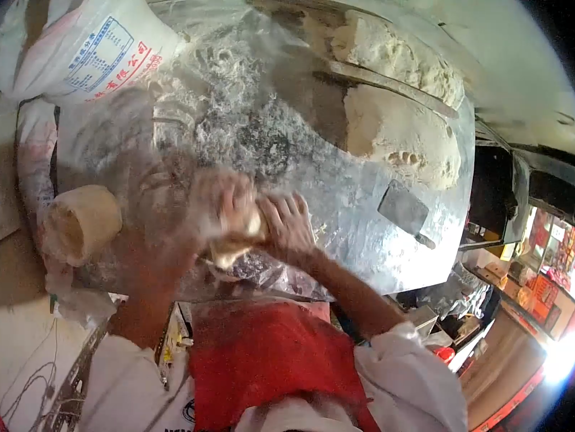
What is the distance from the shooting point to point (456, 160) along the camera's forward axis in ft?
1.540

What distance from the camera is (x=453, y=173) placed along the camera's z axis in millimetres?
484

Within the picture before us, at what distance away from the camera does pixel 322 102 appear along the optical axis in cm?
45.3

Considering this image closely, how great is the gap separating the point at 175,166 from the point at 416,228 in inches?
26.39

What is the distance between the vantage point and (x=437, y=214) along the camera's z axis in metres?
0.622

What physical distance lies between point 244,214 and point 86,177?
376 mm

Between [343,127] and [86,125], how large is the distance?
62.1 centimetres

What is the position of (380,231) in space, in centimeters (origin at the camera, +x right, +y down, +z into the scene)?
(25.8, 4.1, 57.3)

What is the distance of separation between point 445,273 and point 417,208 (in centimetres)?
39.8

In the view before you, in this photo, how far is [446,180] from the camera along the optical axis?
19.24 inches

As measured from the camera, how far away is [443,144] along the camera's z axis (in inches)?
16.76

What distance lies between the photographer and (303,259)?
406mm

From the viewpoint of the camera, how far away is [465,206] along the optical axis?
0.659 metres

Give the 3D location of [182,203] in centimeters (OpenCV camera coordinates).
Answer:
(-22.4, -2.8, 43.7)

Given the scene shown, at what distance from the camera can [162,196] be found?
0.425 meters

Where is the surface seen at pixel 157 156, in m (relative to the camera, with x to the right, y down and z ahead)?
(-0.274, -0.129, 0.399)

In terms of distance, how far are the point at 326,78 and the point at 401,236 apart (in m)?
0.475
